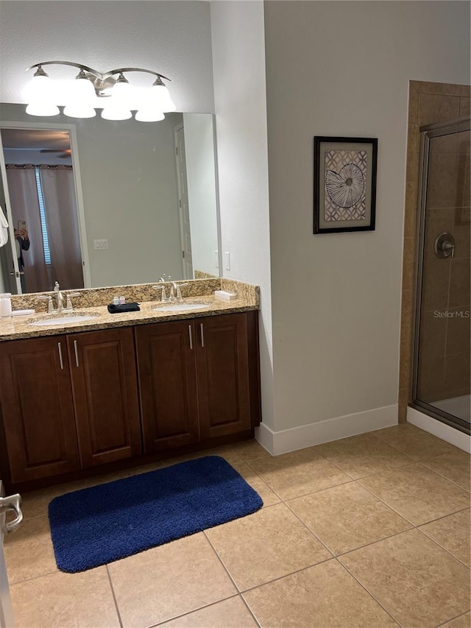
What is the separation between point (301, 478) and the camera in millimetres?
2488

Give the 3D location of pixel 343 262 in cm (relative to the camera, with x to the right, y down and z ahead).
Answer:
(63, -30, 272)

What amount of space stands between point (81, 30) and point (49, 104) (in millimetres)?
469

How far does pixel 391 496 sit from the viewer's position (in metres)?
2.30

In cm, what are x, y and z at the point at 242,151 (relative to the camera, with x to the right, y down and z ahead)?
(4, -95, 271)

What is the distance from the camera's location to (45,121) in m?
2.67

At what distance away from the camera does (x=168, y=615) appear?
1.65 meters

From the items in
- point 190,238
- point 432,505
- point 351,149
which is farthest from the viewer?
point 190,238

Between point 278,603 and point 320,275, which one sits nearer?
point 278,603

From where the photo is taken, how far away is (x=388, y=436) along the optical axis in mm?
2922

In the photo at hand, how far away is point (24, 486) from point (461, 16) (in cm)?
364

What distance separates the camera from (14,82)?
2.59 metres

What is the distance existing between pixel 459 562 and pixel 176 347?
1.64 meters

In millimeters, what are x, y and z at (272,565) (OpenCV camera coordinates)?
(151, 1019, 1875)

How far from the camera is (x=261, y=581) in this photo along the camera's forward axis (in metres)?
1.79

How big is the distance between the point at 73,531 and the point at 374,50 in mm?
2930

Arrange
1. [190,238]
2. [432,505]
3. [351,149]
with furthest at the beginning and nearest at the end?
[190,238] → [351,149] → [432,505]

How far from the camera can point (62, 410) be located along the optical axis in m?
2.37

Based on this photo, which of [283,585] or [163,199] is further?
[163,199]

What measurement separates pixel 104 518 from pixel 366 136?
2.45 m

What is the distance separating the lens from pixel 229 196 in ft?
9.61

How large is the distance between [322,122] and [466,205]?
3.75ft

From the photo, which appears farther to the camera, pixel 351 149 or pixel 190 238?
pixel 190 238
